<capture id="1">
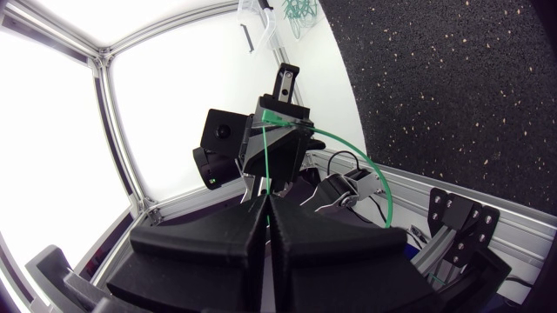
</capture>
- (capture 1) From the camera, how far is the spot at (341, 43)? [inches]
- approximately 16.2 in
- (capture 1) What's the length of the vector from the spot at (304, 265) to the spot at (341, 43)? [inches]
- approximately 19.4 in
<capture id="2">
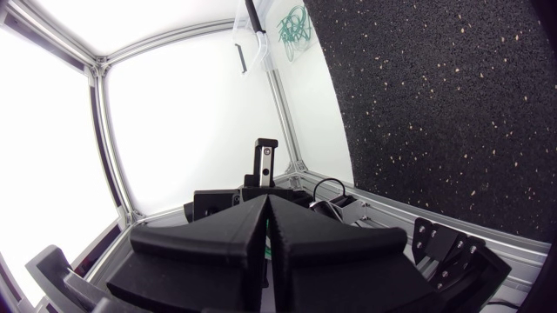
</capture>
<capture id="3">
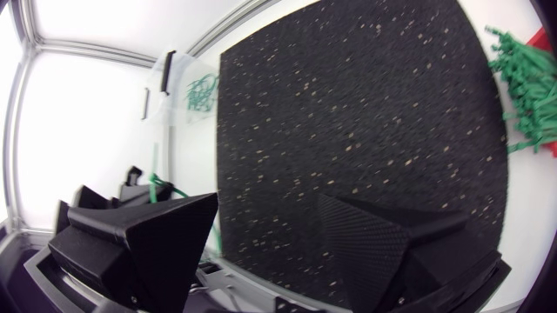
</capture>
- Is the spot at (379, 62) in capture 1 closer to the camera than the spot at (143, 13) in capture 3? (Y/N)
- Y
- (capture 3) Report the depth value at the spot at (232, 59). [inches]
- approximately 19.1 in
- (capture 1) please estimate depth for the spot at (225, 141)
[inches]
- approximately 8.0 in
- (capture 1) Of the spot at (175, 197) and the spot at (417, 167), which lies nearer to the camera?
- the spot at (417, 167)
